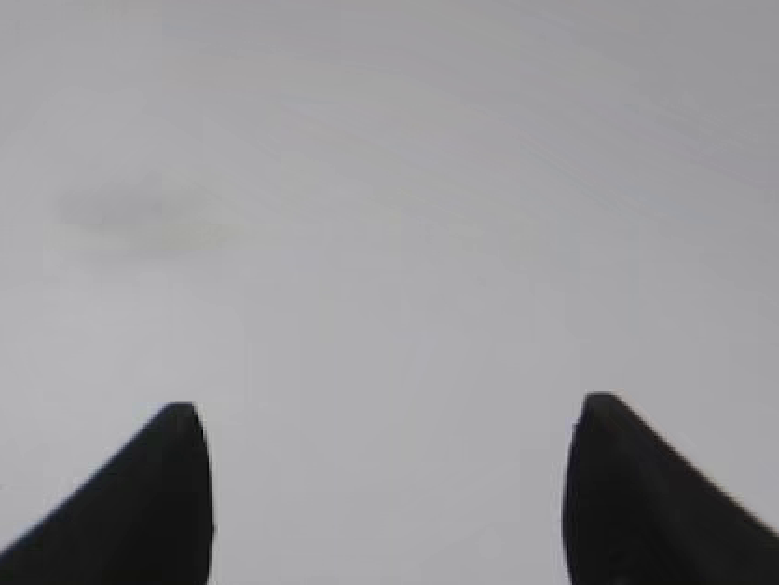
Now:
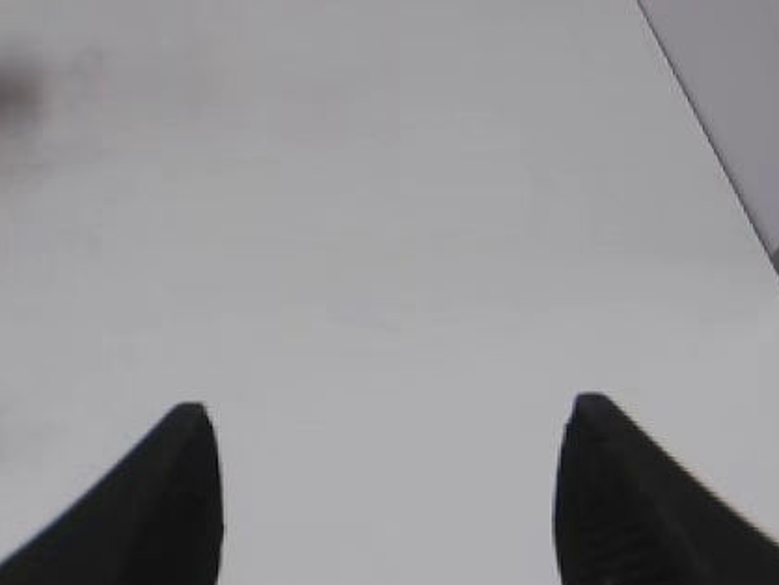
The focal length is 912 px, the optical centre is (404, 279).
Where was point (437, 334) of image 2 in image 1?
[665, 251]
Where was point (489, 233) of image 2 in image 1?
[759, 149]
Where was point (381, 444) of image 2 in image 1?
[569, 355]
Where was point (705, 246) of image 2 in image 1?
out of view
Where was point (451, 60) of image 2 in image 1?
out of view
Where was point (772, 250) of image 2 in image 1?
out of view
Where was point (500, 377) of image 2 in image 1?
[721, 322]
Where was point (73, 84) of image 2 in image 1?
out of view
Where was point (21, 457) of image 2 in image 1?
[208, 253]
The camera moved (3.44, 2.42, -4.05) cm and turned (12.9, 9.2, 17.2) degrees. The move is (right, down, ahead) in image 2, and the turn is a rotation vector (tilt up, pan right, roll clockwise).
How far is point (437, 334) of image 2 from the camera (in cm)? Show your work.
Same point in image 1: (665, 251)
Lens distortion: small
Corrected for the turn = (665, 251) rotated by (-12.9, -9.2, -17.2) degrees = (527, 400)
Shift in x = 527 - 437 = 90 px
Pixels from centre = 527 - 404 = 123 px
Depth = (focal length · move right - pixels from centre · move ahead) / shift = (912 · 3.44 - 123 · (-4.05)) / 90 = (3137.28 - (-498.15)) / 90 = 3635.43 / 90 = 40.4 cm
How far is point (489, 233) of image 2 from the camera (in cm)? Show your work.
Same point in image 1: (759, 149)
Lens distortion: small
Corrected for the turn = (759, 149) rotated by (-12.9, -9.2, -17.2) degrees = (575, 282)
Shift in x = 575 - 489 = 86 px
Pixels from centre = 575 - 404 = 171 px
Depth = (focal length · move right - pixels from centre · move ahead) / shift = (912 · 3.44 - 171 · (-4.05)) / 86 = (3137.28 - (-692.55)) / 86 = 3829.83 / 86 = 44.5 cm
